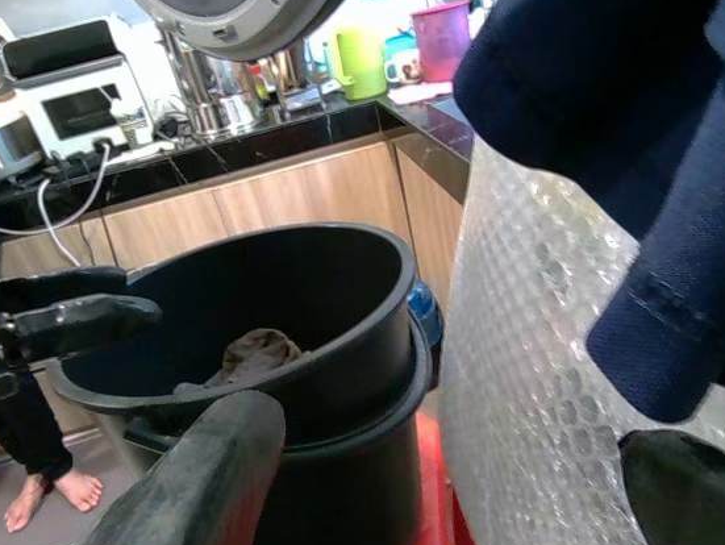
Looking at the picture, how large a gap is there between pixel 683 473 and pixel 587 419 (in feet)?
0.324

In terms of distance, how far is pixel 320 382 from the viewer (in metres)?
0.323

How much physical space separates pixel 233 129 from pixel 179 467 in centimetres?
124.0

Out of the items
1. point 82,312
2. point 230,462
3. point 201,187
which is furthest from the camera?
point 201,187

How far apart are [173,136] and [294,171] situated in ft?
0.969

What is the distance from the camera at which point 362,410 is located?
0.351 metres

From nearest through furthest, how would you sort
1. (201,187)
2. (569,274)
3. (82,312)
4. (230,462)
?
(230,462) → (569,274) → (82,312) → (201,187)

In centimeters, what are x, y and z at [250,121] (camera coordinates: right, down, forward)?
(-25.8, -34.7, 122.3)

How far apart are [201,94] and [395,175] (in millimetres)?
484

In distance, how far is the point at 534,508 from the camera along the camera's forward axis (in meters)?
0.207

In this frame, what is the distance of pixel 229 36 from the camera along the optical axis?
1.112 ft

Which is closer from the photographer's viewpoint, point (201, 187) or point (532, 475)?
point (532, 475)

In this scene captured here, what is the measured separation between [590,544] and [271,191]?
118.2cm

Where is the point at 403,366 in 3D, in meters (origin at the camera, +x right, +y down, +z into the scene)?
(0.029, 0.067, 0.381)

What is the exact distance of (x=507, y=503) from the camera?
0.741ft

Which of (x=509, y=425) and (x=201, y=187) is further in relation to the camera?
(x=201, y=187)

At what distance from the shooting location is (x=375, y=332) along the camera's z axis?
340mm

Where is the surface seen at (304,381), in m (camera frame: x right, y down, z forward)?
(-0.034, 0.065, 0.318)

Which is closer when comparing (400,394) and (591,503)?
(591,503)

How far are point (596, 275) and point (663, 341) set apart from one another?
8.0cm

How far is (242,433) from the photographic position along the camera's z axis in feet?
0.260

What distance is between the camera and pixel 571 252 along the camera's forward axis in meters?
0.173

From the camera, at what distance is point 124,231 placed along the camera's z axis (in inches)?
47.13
